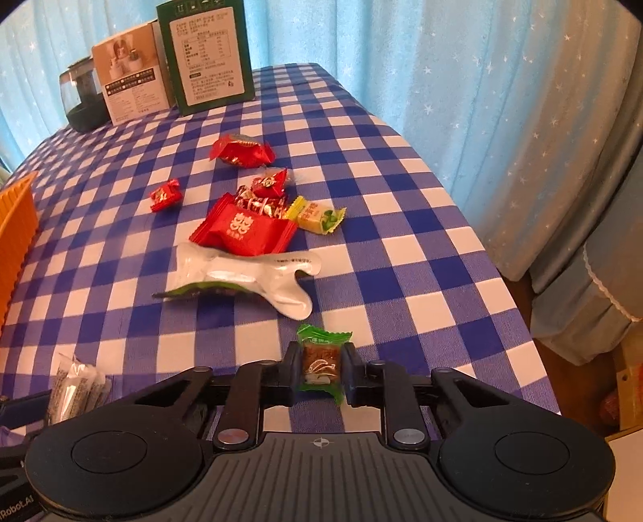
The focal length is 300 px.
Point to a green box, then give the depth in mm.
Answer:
[205,56], 329 mm

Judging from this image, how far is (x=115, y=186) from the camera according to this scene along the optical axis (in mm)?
292

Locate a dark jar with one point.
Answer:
[80, 100]

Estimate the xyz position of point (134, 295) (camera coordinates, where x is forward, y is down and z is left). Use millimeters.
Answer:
(202, 13, 146)

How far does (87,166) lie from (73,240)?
186 millimetres

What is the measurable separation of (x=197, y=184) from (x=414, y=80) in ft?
2.10

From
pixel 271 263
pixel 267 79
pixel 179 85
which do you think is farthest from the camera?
pixel 267 79

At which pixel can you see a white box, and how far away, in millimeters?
(133, 84), 381 millimeters

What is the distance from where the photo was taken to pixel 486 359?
0.545 ft

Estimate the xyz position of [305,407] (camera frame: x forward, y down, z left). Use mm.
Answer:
(156, 71, 8)

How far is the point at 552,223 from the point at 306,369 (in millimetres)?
1108

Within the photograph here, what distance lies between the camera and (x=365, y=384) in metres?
0.09

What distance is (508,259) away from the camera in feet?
3.47

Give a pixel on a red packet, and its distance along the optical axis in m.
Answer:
(245, 231), 0.206 m

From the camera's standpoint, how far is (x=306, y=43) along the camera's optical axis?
1.800 ft

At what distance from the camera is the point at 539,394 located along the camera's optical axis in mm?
147

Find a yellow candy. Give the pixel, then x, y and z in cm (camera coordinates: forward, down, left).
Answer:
(319,214), at (22.8, -4.9, 0.1)

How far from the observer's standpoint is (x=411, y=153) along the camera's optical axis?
0.31 metres

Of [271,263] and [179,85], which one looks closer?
[271,263]

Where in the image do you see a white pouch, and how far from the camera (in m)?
(249, 276), 0.183 m

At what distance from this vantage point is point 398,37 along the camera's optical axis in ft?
1.73

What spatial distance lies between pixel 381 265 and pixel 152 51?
1.714ft

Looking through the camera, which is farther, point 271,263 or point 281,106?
point 281,106
